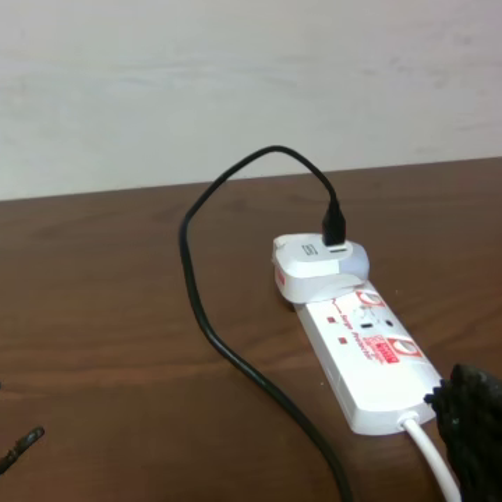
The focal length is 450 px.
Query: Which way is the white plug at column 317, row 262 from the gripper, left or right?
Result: right
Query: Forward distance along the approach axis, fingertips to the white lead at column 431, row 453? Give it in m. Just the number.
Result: 0.109
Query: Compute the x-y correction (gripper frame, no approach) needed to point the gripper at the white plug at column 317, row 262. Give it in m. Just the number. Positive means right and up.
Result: +0.084, -0.081
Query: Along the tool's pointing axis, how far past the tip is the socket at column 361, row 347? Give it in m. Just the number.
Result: 0.181
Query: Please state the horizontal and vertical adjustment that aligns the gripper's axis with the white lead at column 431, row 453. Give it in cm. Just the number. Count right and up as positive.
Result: +12.6, -13.6
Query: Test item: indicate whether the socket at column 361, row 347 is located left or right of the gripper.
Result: right
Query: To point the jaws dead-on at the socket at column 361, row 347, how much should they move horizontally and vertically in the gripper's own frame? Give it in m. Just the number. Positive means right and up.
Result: +0.106, -0.118
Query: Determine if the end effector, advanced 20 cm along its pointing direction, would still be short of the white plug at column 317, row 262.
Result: yes
